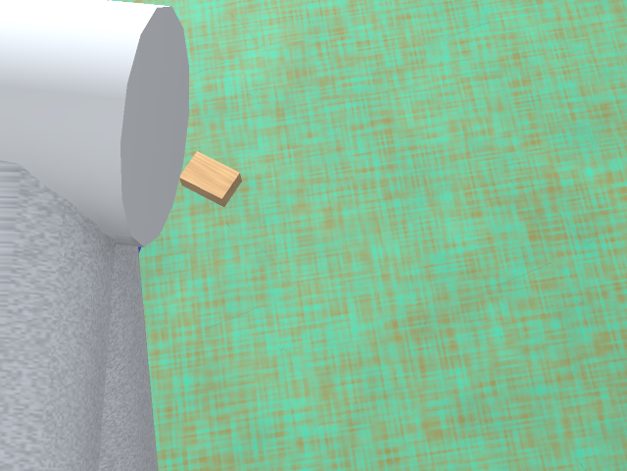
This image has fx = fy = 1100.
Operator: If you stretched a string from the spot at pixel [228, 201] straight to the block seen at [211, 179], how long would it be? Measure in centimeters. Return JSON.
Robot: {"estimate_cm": 2.1}
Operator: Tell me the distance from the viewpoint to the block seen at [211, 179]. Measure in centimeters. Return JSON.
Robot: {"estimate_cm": 78.0}
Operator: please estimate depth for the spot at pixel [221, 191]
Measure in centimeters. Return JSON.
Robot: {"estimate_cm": 77.5}
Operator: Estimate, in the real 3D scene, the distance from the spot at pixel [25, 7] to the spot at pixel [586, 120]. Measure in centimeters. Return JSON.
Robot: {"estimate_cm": 54.4}
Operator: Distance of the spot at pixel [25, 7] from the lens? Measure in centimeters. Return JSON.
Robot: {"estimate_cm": 33.3}
